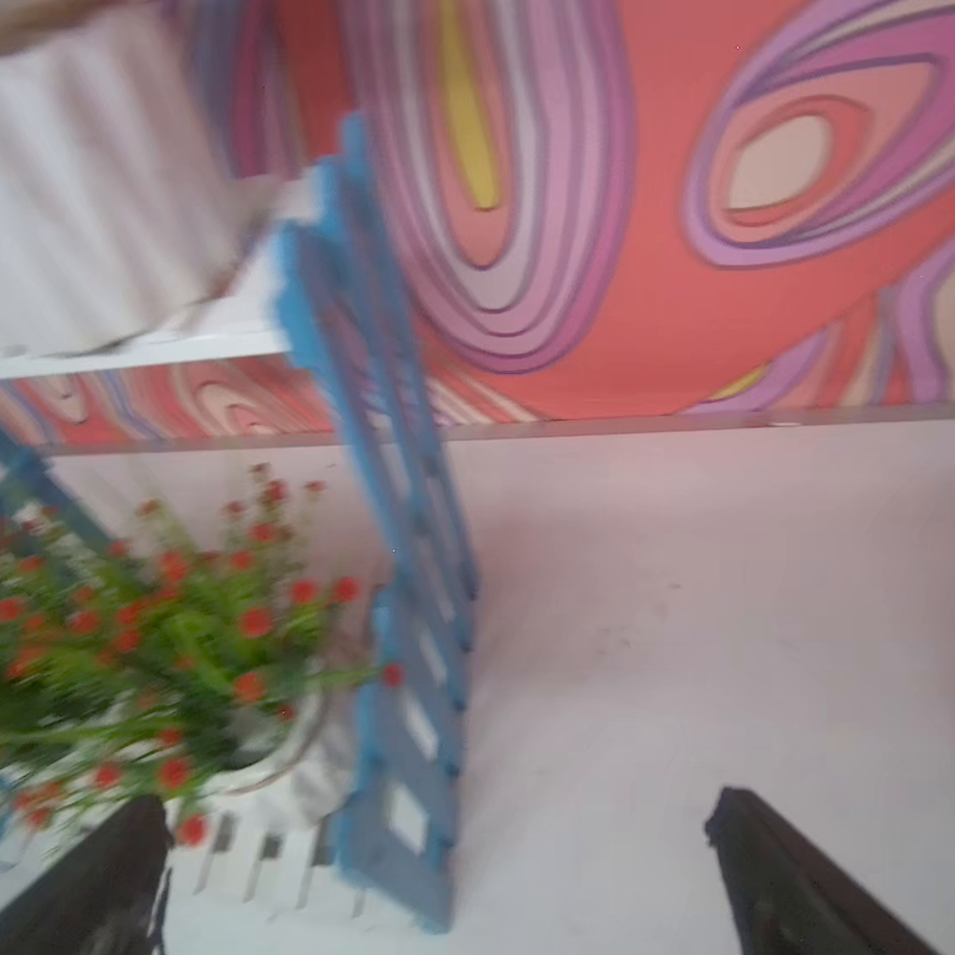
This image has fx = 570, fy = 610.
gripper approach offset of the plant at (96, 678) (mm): 144
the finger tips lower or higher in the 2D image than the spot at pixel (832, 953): higher
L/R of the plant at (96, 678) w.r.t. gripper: left
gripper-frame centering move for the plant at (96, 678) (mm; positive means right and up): -171, -105
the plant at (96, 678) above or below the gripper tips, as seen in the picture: above
